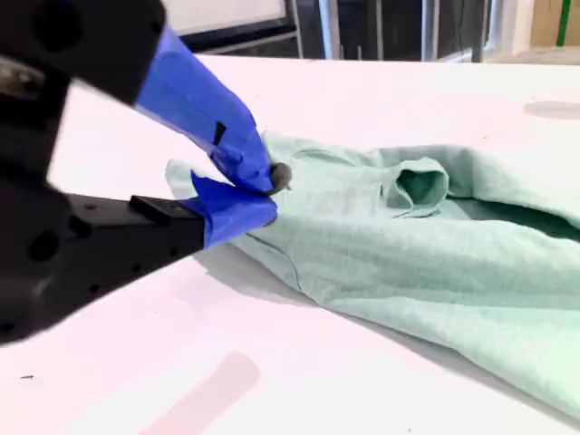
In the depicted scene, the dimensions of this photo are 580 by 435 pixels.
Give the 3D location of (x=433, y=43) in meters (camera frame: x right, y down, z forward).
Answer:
(0.649, -0.962, 2.088)

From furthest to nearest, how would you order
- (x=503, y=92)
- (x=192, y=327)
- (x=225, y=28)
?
(x=225, y=28), (x=503, y=92), (x=192, y=327)

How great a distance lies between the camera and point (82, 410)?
12.9 centimetres

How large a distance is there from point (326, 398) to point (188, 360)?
5.3 cm

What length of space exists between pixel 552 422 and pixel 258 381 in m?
0.085

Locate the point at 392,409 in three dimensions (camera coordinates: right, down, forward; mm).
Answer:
(24, 64, 116)

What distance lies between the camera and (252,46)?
1908mm

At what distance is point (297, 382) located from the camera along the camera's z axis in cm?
12.7

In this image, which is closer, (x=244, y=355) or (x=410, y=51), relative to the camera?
(x=244, y=355)

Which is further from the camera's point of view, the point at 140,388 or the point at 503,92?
the point at 503,92

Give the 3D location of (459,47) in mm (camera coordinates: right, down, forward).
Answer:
(817, -976, 2172)

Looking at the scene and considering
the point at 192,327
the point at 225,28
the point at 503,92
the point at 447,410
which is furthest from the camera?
the point at 225,28

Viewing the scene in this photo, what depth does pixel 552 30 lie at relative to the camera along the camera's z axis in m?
2.354

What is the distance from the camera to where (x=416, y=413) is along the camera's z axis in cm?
11.4

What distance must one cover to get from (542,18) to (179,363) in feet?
9.494

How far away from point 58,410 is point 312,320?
0.088 m

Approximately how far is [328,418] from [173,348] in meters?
0.065

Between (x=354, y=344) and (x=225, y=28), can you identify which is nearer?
(x=354, y=344)

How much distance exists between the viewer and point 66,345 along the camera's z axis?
15.7cm

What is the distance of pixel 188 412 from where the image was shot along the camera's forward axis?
12.3 cm

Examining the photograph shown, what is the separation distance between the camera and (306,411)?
0.389 ft

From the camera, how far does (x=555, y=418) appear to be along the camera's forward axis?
0.355 feet
